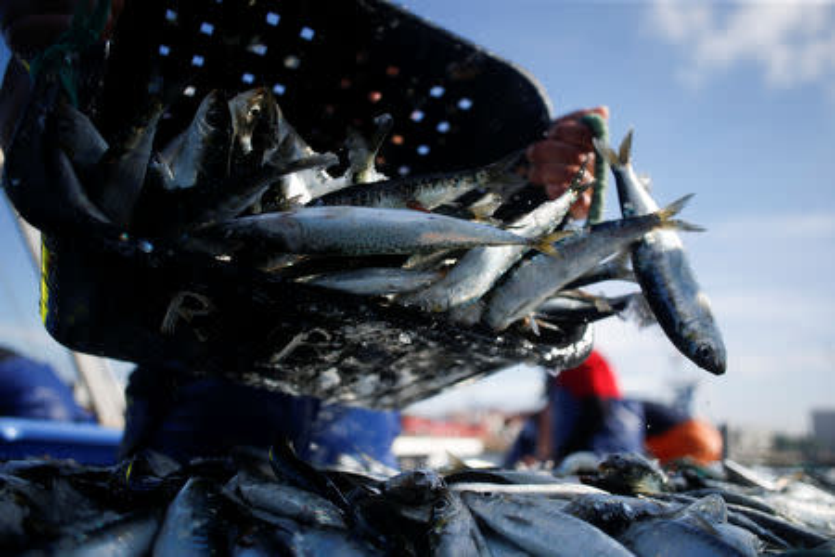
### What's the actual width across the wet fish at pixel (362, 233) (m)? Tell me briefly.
Around 0.028 m, I'd say.

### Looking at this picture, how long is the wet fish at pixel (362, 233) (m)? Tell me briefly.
I make the wet fish at pixel (362, 233) about 0.210 m.

